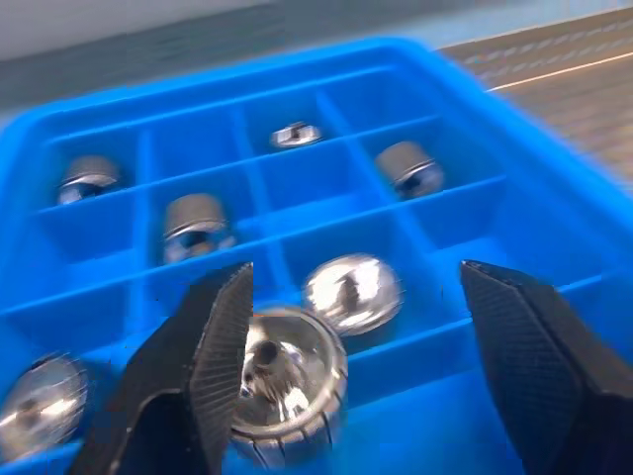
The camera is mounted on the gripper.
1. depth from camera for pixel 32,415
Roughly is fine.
It's roughly 12 cm from the lens.
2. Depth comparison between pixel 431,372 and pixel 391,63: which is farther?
Pixel 391,63, by depth.
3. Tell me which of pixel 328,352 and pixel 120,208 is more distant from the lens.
The farther one is pixel 120,208.
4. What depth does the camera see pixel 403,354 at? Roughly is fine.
It's 12 cm away.
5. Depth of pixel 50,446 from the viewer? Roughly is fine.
Depth: 11 cm.
